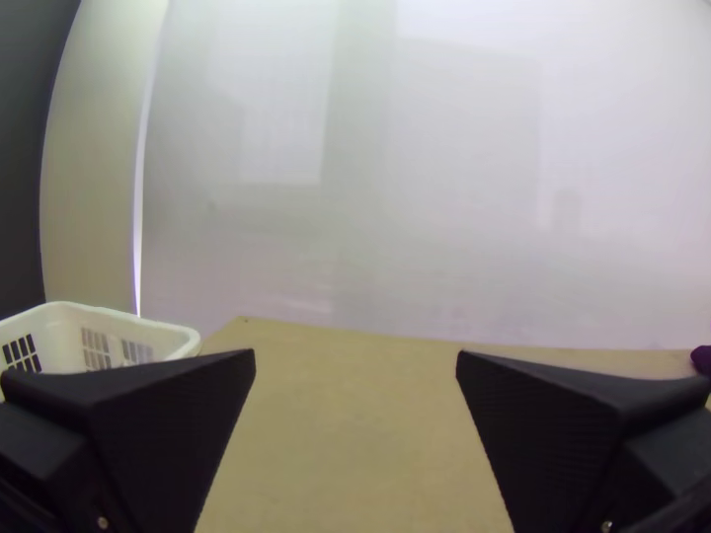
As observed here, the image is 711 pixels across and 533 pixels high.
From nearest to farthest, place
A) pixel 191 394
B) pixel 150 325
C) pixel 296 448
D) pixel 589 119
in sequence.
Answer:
pixel 191 394 → pixel 296 448 → pixel 150 325 → pixel 589 119

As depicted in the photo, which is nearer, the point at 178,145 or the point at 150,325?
the point at 150,325

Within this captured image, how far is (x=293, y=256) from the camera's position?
679 millimetres

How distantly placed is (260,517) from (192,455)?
151 millimetres

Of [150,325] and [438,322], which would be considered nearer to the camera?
[150,325]

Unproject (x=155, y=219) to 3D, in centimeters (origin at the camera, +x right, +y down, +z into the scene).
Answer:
(-47.4, -11.3, 70.6)

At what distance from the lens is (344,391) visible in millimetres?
326

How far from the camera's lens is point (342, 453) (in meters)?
0.24

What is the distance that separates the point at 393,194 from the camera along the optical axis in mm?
636

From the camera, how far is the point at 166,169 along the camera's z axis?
2.226 feet

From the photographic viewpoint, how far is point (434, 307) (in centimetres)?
66.7

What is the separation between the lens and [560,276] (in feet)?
2.05

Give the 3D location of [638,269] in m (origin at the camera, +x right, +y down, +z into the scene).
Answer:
(0.667, 0.004, 0.599)

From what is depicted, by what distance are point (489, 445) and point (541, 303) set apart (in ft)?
2.17

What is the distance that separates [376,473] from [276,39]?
76.4cm

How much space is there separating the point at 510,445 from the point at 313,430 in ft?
0.73

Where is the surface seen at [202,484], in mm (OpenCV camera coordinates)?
(-39, 56, 68)

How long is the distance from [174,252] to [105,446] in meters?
0.78

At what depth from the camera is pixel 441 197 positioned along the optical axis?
627mm

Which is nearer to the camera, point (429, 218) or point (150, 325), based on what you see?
point (150, 325)

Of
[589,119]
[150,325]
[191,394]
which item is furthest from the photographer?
[589,119]

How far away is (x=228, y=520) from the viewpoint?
0.512 ft

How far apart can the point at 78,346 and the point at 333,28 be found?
2.650 feet
